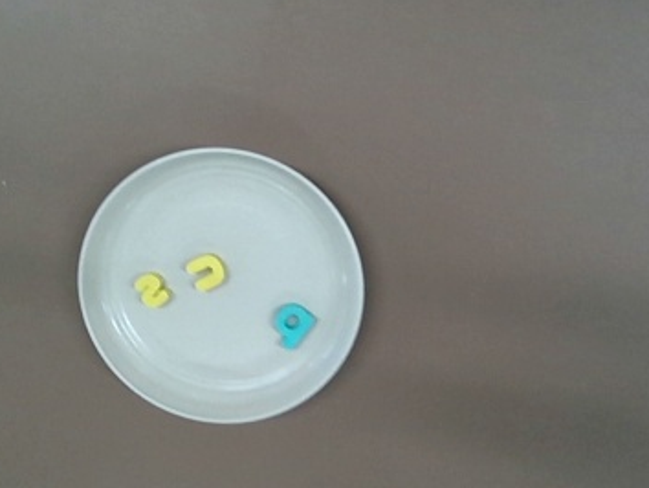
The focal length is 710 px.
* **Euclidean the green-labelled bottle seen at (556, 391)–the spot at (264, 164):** Not in view
